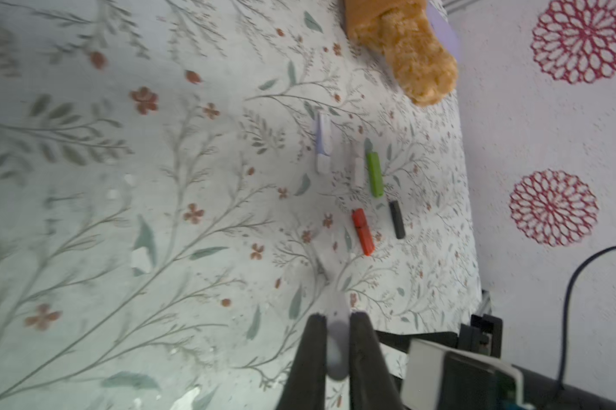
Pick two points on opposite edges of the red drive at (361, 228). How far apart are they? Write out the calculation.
Physical size ≈ 5.9 cm
Endpoints: (356, 209), (370, 255)
Apparent size = √((370 − 356)² + (255 − 209)²) = 48 px
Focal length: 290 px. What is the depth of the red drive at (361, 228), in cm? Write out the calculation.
Distance from the camera = focal length × physical size / apparent size = 290 × 5.9 / 48 = 35.6 cm
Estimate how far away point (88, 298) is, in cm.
16.1
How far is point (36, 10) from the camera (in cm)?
16.1
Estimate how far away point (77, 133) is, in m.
0.167
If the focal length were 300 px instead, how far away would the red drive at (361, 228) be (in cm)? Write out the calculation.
Distance from the camera = focal length × physical size / apparent size = 300 × 5.9 / 48 = 36.9 cm
